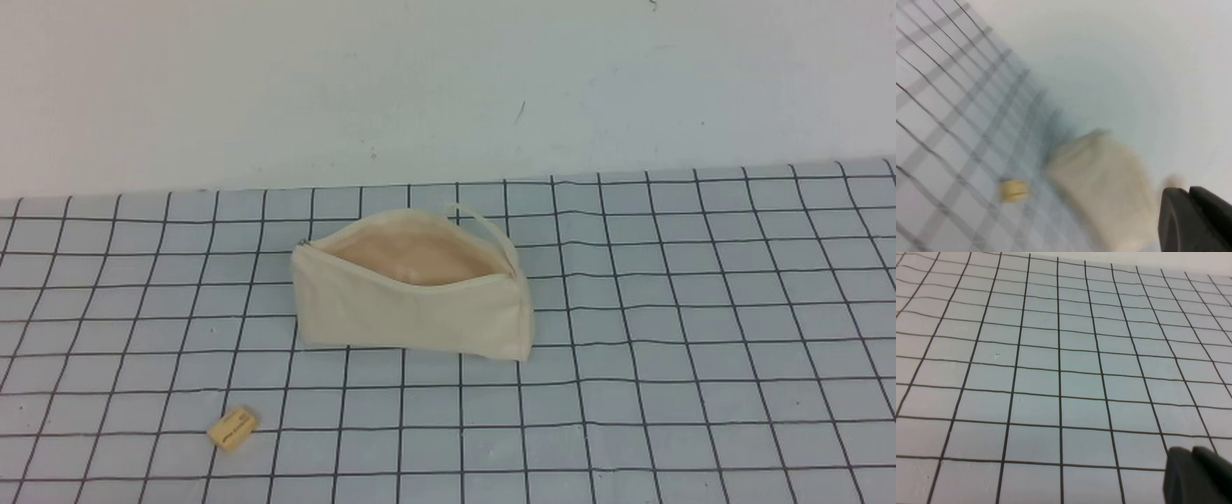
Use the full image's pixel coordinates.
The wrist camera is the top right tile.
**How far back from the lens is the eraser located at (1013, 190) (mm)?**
around 359 mm

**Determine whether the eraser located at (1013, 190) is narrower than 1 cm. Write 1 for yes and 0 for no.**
0

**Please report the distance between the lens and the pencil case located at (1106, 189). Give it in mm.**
around 458 mm

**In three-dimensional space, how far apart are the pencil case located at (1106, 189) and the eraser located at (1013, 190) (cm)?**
around 15.6 cm

